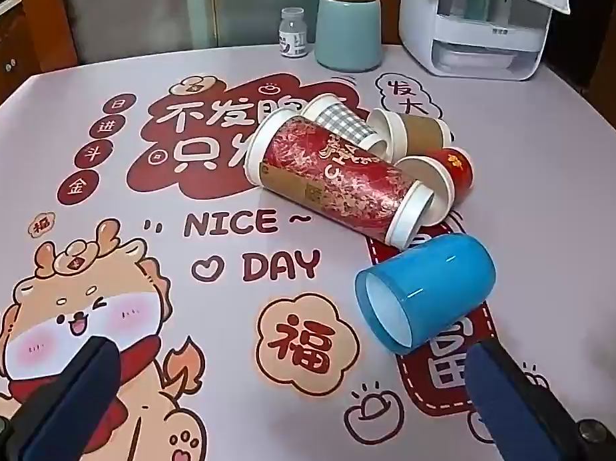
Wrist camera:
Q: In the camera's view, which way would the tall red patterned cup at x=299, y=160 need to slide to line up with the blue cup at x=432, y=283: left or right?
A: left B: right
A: B
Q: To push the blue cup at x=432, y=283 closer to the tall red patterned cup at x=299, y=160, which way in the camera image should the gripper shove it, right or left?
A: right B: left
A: B
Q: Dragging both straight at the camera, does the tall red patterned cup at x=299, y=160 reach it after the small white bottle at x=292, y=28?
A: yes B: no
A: B
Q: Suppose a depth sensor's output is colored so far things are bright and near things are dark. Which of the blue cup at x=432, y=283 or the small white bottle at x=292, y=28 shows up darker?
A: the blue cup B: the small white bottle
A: A
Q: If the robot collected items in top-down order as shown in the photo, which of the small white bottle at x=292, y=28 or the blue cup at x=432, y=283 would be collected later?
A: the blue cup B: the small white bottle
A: A
